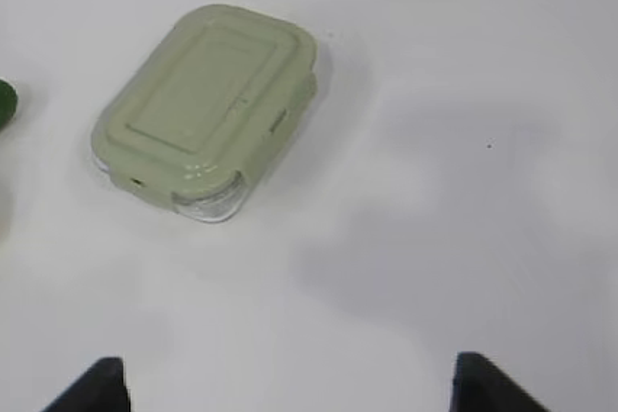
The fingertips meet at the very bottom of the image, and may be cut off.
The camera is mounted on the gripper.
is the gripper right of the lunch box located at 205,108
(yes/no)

Yes

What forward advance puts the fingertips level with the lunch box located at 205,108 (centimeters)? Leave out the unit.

31.8

